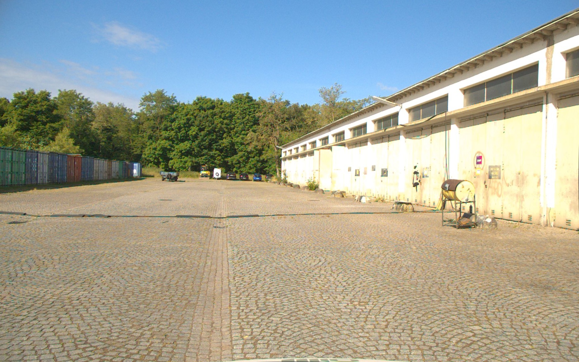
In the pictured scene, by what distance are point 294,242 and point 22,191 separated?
80.9ft

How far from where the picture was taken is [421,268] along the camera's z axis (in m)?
8.07

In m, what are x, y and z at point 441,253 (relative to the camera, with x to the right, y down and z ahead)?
(2.88, 1.40, 9.50)

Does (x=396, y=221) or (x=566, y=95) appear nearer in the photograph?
(x=566, y=95)

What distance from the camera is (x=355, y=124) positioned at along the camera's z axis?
3565 centimetres

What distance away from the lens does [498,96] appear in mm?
17544

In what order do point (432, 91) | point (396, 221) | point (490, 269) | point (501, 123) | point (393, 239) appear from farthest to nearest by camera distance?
point (432, 91), point (501, 123), point (396, 221), point (393, 239), point (490, 269)

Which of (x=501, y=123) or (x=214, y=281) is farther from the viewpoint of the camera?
(x=501, y=123)

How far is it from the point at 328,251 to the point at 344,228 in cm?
403

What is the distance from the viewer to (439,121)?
21.7 meters

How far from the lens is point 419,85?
75.8 feet

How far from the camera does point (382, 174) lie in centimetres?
2983

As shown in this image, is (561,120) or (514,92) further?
(514,92)

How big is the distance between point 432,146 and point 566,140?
355 inches

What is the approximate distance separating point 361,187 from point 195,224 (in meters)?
20.7

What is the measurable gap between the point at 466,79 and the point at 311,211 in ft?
26.2

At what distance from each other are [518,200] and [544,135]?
2407 mm

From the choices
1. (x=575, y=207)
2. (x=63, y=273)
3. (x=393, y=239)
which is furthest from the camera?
(x=575, y=207)

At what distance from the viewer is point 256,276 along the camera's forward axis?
747 centimetres

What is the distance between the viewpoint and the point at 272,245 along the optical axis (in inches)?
426

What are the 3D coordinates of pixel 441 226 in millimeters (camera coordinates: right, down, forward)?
(4340, 1362, 14400)

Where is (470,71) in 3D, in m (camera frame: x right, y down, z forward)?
(6.88, -3.97, 19.01)

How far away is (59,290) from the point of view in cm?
606
